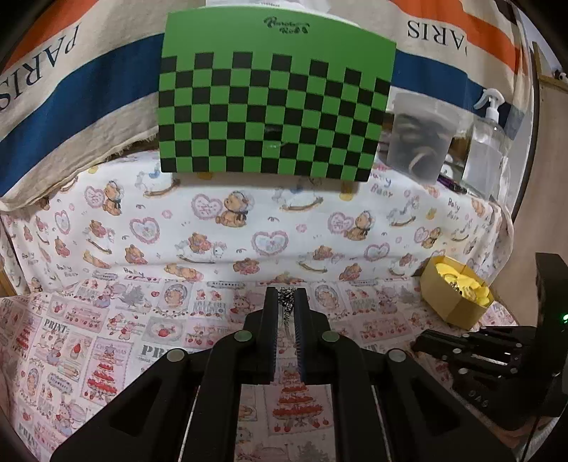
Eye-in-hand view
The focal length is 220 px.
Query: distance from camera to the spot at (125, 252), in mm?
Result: 201 millimetres
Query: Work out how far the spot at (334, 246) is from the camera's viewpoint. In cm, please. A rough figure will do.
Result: 23 centimetres
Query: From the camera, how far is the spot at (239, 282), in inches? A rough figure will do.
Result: 10 inches
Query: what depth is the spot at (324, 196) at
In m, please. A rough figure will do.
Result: 0.20 metres
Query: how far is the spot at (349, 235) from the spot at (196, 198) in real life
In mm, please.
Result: 160 millimetres
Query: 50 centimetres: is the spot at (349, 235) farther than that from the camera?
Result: nope
